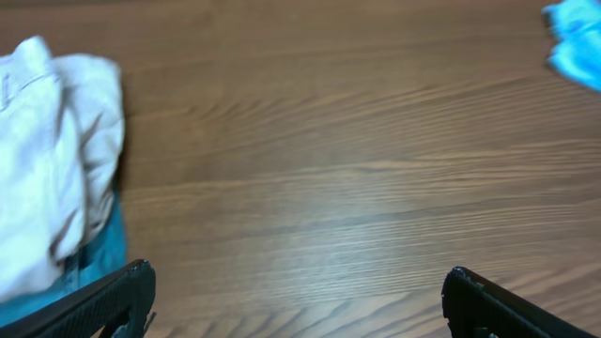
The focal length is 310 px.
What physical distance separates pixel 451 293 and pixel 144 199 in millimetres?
366

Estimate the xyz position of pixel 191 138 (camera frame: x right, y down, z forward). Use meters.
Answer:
(-0.149, -0.043, 0.412)

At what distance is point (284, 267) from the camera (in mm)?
339

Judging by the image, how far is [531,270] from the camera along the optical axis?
0.35m

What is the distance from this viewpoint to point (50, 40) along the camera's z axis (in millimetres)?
490

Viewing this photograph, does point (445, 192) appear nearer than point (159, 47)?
Yes

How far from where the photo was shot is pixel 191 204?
0.37 metres

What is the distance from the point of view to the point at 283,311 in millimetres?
319

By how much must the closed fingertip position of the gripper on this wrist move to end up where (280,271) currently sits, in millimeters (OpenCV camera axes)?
(-22, 79, 242)

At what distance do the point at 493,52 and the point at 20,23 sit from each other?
31.24 inches

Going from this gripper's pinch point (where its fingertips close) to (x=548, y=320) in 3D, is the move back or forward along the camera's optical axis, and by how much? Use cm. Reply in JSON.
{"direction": "back", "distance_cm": 3.3}

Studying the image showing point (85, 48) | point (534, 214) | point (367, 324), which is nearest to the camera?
point (367, 324)

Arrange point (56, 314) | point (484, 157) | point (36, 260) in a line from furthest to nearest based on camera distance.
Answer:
point (484, 157) > point (36, 260) > point (56, 314)

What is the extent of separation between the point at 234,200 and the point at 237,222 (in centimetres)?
2.8

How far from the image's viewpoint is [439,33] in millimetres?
524

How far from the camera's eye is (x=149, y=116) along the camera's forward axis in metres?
0.43

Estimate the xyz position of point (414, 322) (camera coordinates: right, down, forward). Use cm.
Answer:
(11.9, 16.0, 31.8)

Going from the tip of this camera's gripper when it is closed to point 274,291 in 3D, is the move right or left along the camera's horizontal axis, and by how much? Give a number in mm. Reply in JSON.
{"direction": "left", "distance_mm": 28}

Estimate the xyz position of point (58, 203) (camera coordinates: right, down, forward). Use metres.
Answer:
(-0.221, 0.030, 0.275)

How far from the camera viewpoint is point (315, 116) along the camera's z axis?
1.427ft

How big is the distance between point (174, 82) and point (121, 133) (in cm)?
12.7

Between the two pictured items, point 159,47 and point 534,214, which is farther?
point 159,47

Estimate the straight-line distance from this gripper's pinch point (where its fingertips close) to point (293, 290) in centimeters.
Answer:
25.2

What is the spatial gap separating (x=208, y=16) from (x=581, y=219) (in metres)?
0.63

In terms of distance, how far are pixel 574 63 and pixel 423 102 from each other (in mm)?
270

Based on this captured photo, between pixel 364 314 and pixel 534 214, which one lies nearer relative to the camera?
pixel 364 314

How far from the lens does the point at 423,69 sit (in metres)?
0.48
